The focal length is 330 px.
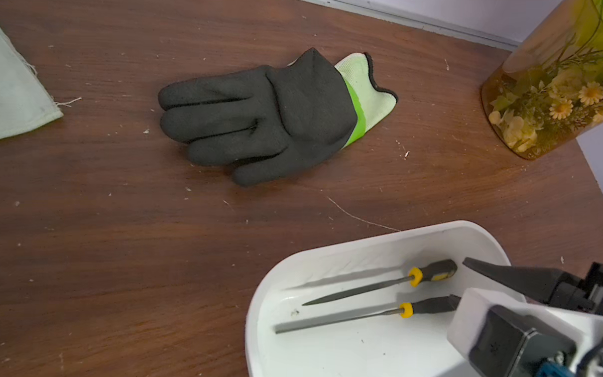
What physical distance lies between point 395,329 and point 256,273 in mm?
131

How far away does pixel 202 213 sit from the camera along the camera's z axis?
27.5cm

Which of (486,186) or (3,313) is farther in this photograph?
(486,186)

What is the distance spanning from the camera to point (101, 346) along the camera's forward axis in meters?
0.218

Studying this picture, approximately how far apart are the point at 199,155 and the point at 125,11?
0.149 m

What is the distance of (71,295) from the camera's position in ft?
0.742

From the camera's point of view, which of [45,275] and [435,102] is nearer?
[45,275]

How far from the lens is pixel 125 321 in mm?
228

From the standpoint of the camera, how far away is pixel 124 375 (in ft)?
0.703

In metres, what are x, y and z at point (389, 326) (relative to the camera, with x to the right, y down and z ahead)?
(0.079, 0.116, 0.280)

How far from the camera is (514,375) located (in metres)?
0.122

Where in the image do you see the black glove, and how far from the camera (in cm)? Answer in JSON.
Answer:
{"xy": [266, 118], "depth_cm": 31.1}

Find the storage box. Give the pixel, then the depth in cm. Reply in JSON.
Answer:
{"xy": [255, 360], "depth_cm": 17.7}

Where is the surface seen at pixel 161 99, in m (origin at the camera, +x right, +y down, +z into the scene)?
(-0.105, -0.062, 0.288)

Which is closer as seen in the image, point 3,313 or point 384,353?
point 3,313

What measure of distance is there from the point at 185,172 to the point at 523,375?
25.9cm

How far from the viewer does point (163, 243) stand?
0.840ft

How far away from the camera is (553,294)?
18.9cm

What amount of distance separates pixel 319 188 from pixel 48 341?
21.5 centimetres
